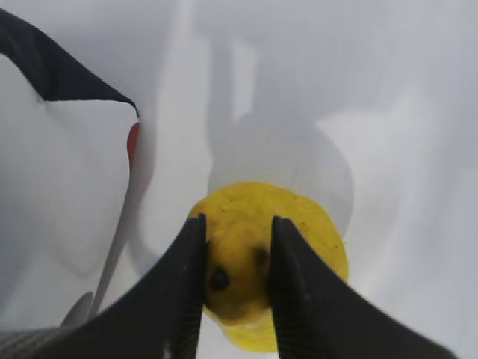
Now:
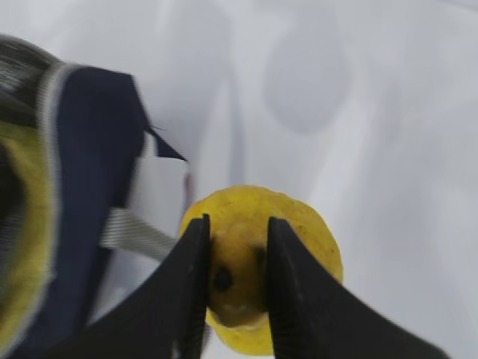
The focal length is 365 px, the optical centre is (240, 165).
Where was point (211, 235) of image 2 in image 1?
on the gripper
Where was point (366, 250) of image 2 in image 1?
[460, 247]
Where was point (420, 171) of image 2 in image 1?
out of view
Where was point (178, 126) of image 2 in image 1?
[112, 38]
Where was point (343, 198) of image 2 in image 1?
[418, 153]
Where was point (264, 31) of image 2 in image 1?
out of view
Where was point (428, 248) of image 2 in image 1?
out of view
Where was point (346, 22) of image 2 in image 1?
out of view
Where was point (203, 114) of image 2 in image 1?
[152, 10]
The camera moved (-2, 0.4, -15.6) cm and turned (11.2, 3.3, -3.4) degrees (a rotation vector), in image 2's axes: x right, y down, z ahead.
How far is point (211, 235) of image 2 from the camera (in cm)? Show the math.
Same point in image 1: it moves with the camera, so can't triangulate
Depth: about 11.6 cm
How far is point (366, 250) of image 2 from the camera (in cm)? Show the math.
Same point in image 1: (460, 247)
Lens distortion: small
Corrected for the turn = (460, 247) rotated by (-11.2, -3.3, 3.4) degrees = (439, 335)
Shift in y = 335 - 250 = 85 px
Pixels from centre = 335 - 165 = 170 px
Depth = (focal length * move down - pixels from centre * move ahead) / shift = (365 * 0.4 - 170 * (-15.6)) / 85 = (146 - (-2652)) / 85 = 2798 / 85 = 32.9 cm
